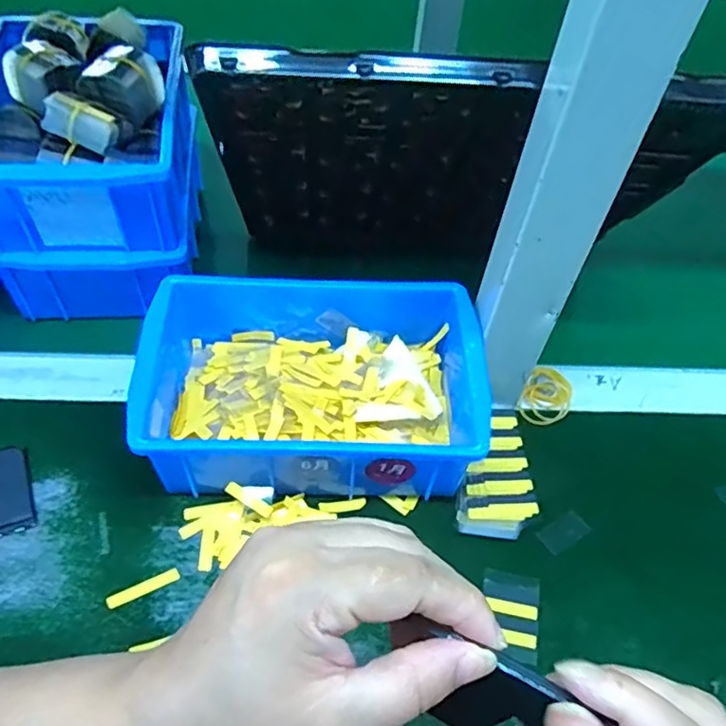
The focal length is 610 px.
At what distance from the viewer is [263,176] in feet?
1.480

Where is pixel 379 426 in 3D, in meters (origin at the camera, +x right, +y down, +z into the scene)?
(0.010, 0.043, 0.386)

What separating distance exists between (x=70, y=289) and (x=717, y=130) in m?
0.417

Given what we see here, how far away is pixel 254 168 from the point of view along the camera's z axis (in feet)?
1.435

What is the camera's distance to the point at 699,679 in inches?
12.24

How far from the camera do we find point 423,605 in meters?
0.169

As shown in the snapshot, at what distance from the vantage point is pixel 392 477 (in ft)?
1.146

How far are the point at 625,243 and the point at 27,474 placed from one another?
0.508 m

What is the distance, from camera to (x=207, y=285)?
403 millimetres

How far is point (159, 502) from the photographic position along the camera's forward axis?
0.348 meters

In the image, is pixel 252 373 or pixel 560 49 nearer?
pixel 560 49

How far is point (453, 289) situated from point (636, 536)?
0.195 meters

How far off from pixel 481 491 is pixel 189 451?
0.177m

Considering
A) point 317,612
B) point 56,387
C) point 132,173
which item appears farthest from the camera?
point 56,387

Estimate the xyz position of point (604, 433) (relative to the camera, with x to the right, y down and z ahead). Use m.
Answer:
(0.170, 0.051, 0.424)

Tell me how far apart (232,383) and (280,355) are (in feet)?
0.127

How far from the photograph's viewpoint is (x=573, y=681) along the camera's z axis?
0.561ft

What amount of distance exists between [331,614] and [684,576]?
28.8 centimetres

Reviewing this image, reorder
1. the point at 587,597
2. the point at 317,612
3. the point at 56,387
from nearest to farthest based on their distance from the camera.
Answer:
the point at 317,612, the point at 587,597, the point at 56,387

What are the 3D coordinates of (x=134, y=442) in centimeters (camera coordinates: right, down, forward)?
(-12.1, 4.4, 31.8)

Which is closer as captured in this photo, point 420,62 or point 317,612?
point 317,612

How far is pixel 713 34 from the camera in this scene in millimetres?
1245

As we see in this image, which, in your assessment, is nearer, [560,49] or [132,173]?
[560,49]
